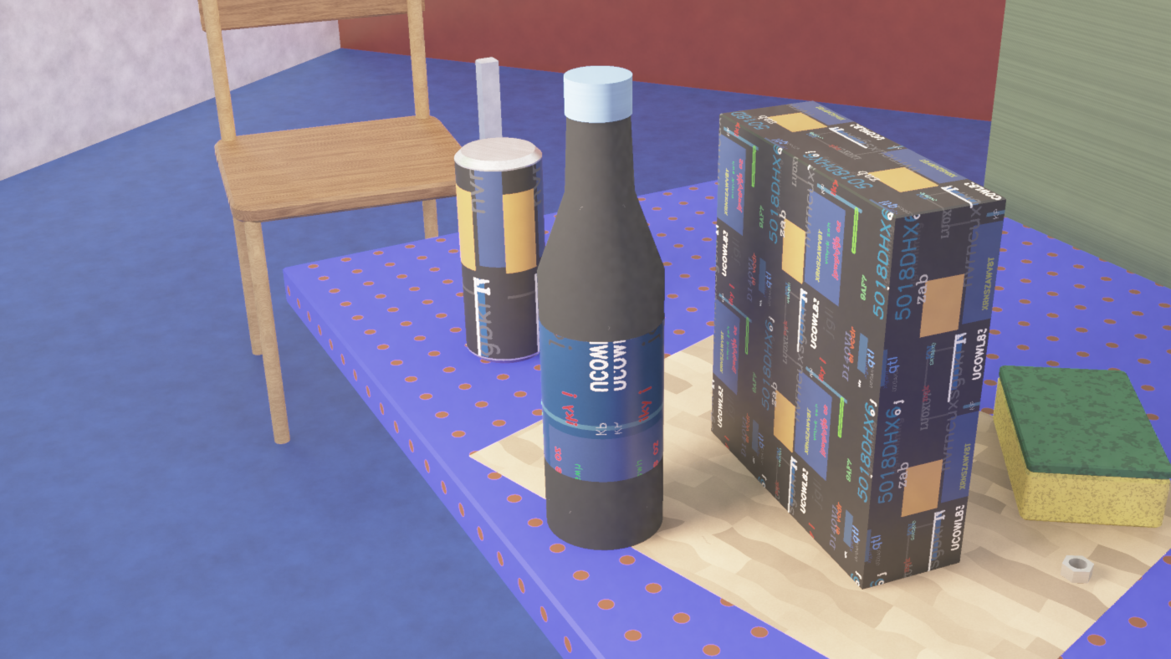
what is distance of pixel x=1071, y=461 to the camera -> 65.4 centimetres or so.
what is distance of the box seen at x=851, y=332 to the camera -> 58.7 centimetres or so.
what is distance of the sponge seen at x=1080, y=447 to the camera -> 66.5 centimetres or so.
